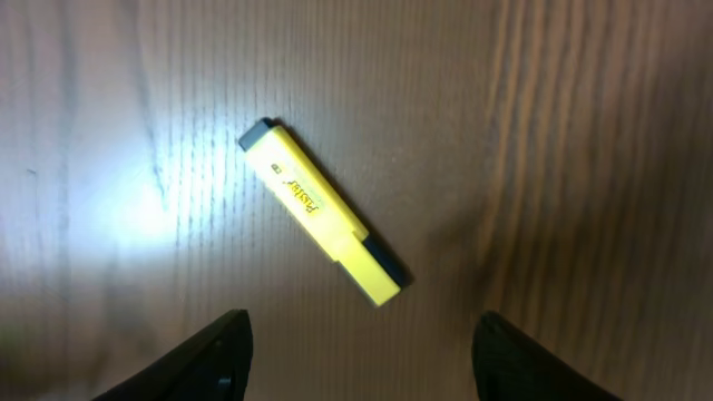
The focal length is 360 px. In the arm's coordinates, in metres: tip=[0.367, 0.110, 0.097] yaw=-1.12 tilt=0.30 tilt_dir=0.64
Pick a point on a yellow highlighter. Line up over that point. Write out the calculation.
Yellow highlighter: at (287, 173)
Spot straight below the gripper: (368, 235)
Gap right in the picture ≈ -0.042 m
Gap up in the picture ≈ 0.032 m
Picture right, in the arm's axes = (cos(yaw), sin(yaw)) = (cos(-1.12), sin(-1.12)) = (0.436, -0.900)
Picture up, in the arm's axes = (-sin(yaw), cos(yaw)) = (0.900, 0.436)
Move = gap right × picture right + gap up × picture up = -0.042 × (0.436, -0.900) + 0.032 × (0.900, 0.436) = (0.010, 0.052) m
New position = tip + move = (0.367, 0.110) + (0.010, 0.052) = (0.377, 0.162) m
Distance to move = √(0.010² + 0.052²) = 0.053 m
Already lined up (within 0.02 m)? 0.053 ≥ 0.02, so no
